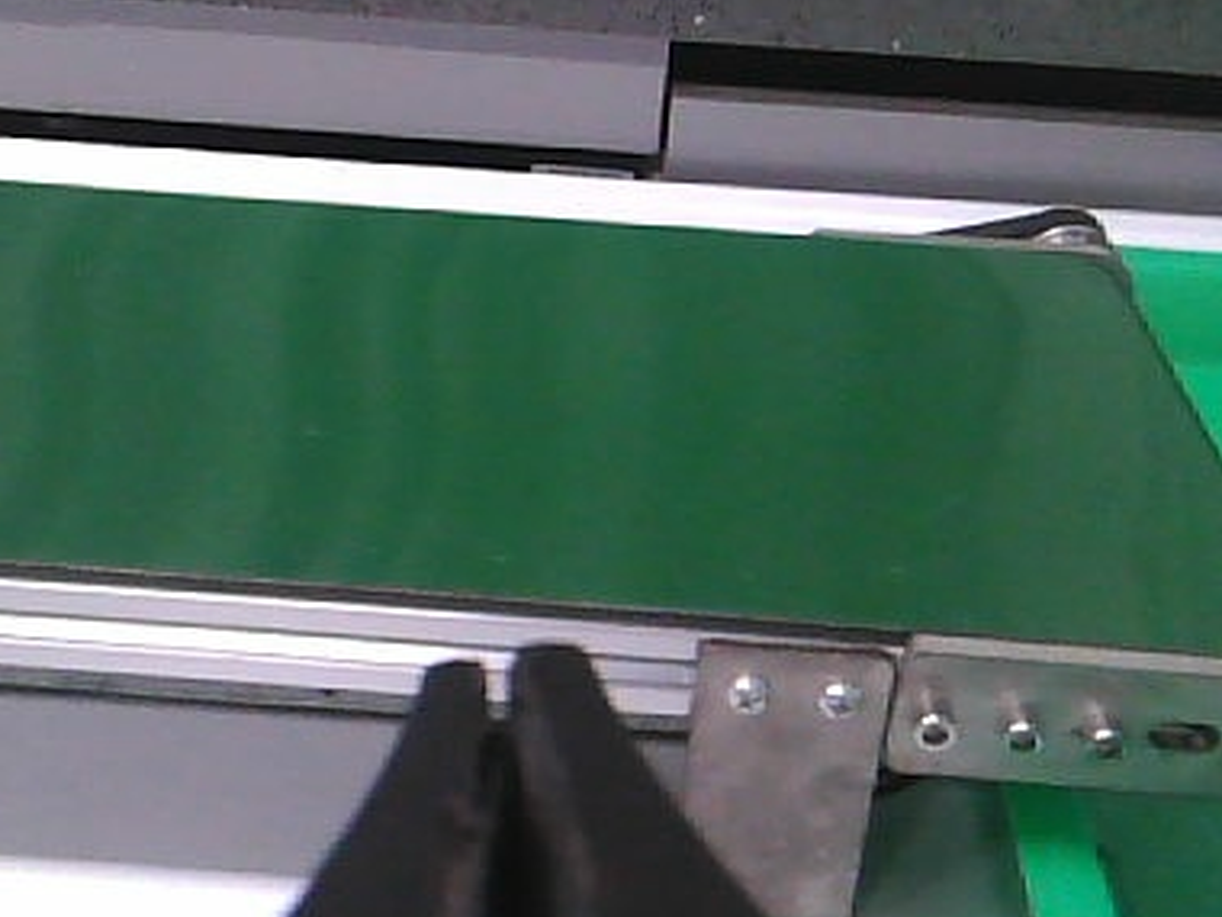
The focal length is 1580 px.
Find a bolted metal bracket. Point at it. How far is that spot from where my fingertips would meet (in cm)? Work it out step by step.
Where the fingertips would meet: at (534, 777), depth ≈ 11.7 cm
Bolted metal bracket: at (786, 719), depth ≈ 27.5 cm
Ahead = object depth − fingertip depth = 27.5 − 11.7 = 15.8 cm
Right of the fingertips ≈ 4.8 cm
Down from the fingertips ≈ 3.3 cm
Total distance = √(ahead² + right² + down²) = √(15.8² + 4.8² + 3.3²) = 16.8 cm
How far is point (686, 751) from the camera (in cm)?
28.4
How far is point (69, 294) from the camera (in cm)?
35.5
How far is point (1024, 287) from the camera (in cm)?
37.7
